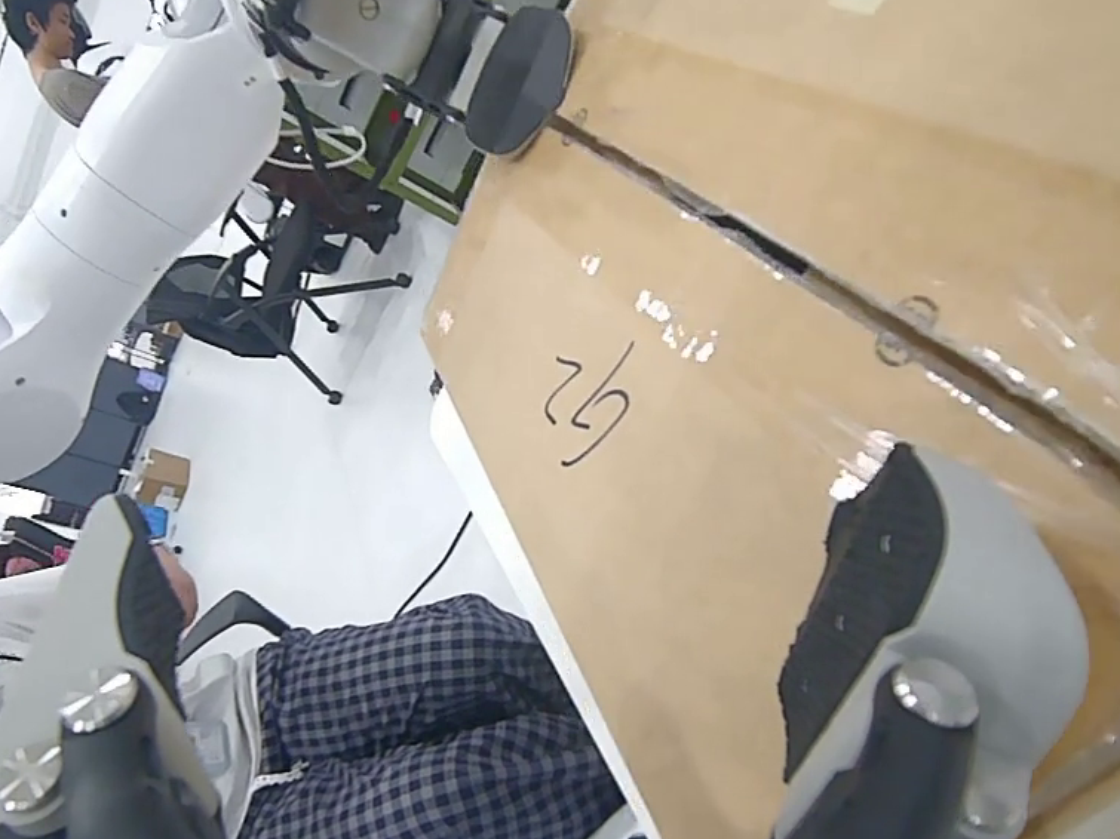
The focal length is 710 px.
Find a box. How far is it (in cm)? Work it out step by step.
Pixel: (671, 509)
Edges: (628, 765), (903, 356)
Span in pixels = sqrt((903 - 628)^2 + (765 - 356)^2) = 493 px
Physical span ≈ 11.7 cm
Distance from the camera = focal length * physical span / span in pixels = 710 * 11.7 / 493 = 16.8 cm
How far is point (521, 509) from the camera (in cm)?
25.4
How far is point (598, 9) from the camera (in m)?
0.290
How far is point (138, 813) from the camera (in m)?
0.065
